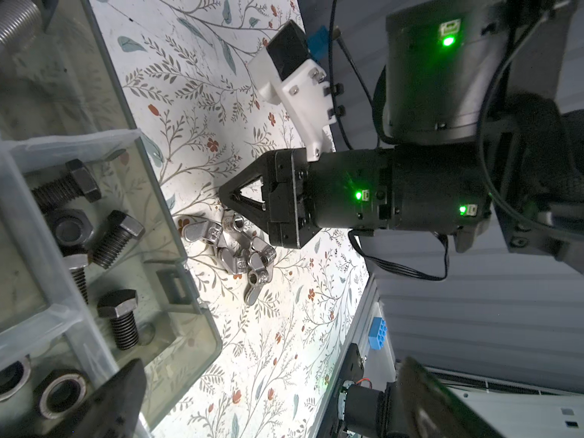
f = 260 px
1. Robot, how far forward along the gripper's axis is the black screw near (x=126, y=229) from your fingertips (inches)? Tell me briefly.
About 3.4 in.
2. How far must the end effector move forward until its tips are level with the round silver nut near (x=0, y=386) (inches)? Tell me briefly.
The round silver nut near (x=0, y=386) is 0.7 in ahead.
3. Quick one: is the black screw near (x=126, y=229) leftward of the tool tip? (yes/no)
yes
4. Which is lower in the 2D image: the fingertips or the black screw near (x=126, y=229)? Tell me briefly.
The fingertips are lower in the 2D image.
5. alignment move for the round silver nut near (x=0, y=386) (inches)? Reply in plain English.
5.2 in to the left and 1.3 in down, then it's aligned.
